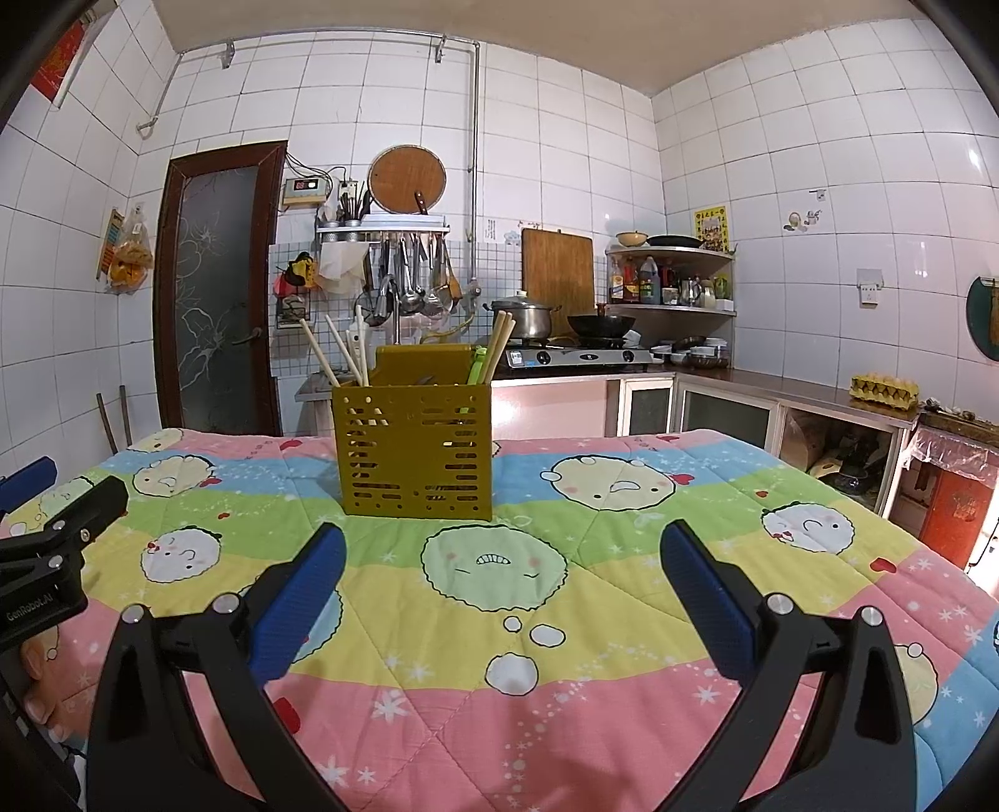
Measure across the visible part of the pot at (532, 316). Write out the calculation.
Physical size ≈ 26.4 cm
Opposite edges: (490, 303), (551, 328)
Size in the image = √((551 − 490)² + (328 − 303)²) = 66 px
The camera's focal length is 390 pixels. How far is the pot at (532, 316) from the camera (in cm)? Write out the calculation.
Distance = focal length × physical size ÷ size in the image = 390 × 26.4 ÷ 66 = 156.0 cm
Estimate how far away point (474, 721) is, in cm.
14.1
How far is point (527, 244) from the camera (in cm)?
181.5
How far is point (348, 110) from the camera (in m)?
1.332
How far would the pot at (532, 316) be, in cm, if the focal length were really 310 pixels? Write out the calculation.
Distance = focal length × physical size ÷ size in the image = 310 × 26.4 ÷ 66 = 124.0 cm
